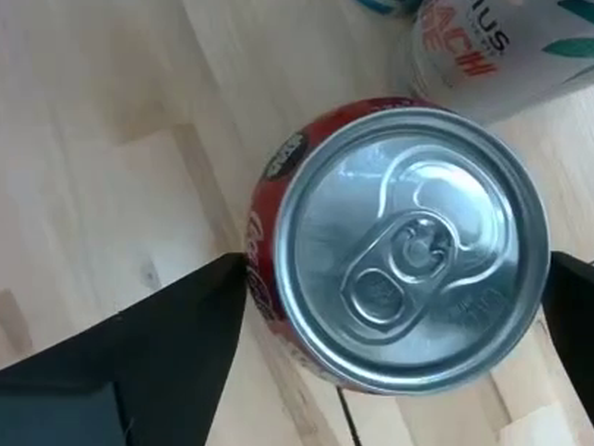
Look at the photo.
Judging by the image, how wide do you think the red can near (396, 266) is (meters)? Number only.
0.060

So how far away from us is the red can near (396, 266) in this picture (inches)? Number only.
3.6

